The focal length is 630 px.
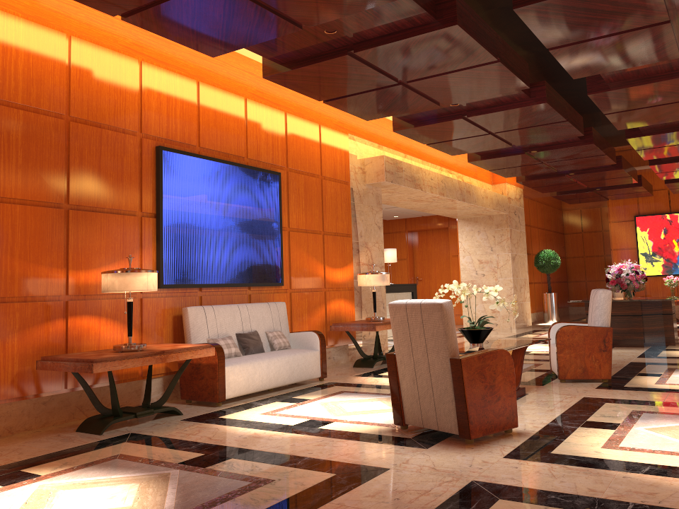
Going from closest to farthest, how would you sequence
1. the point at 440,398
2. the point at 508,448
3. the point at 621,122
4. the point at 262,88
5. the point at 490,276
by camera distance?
the point at 508,448, the point at 440,398, the point at 262,88, the point at 621,122, the point at 490,276

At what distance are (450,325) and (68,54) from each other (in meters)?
4.16

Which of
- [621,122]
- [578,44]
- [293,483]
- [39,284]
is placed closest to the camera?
[293,483]

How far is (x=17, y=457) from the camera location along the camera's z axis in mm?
4306

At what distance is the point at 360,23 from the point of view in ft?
17.8

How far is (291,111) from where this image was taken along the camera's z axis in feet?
27.7

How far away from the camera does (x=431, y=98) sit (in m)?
7.47

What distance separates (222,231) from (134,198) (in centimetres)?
120

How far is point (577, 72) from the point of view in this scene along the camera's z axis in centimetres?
662

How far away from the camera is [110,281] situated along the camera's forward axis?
5.11m

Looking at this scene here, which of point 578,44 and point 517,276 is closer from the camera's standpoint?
point 578,44

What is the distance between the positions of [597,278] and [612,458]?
17925mm

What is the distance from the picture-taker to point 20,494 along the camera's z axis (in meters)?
3.49

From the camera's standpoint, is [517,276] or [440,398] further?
[517,276]

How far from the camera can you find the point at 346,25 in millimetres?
5456

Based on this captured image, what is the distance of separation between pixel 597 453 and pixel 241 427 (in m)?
2.61

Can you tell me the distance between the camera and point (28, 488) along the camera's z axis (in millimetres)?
3608

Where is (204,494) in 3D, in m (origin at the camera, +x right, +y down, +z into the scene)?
(-0.72, 1.27, 3.38)

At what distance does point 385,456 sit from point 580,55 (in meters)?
4.40

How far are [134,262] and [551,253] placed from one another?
1302 centimetres

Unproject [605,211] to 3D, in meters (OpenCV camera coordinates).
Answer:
(8.64, -1.39, 20.29)

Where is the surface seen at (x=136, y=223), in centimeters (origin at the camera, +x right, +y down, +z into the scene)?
(-198, -31, 613)

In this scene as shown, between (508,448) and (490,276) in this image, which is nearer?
(508,448)
